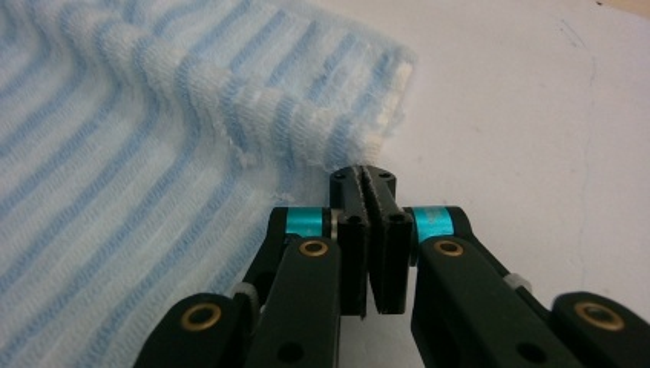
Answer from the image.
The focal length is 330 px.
Q1. Looking at this photo, is point (345, 16) farther from the camera than point (321, 78)? Answer yes or no.
A1. yes

Q2. So how far away from us is point (569, 216) in this picture, in cm? No need to be exact. Answer in a sentence.
A2. The z-distance from the camera to point (569, 216) is 12cm.

Q3. distance camera point (629, 82)
Use cm. No need to be exact. Answer in a sentence.
A3. The image puts point (629, 82) at a depth of 15cm.

Q4. Give me the range from the camera to point (103, 57). Use cm. No need to be exact. Answer in a sentence.
A4. The depth of point (103, 57) is 14cm.

Q5. How far is point (554, 181) from where the picture was taken, in cm? No need to be exact. Answer in a sentence.
A5. The z-distance from the camera to point (554, 181) is 12cm.

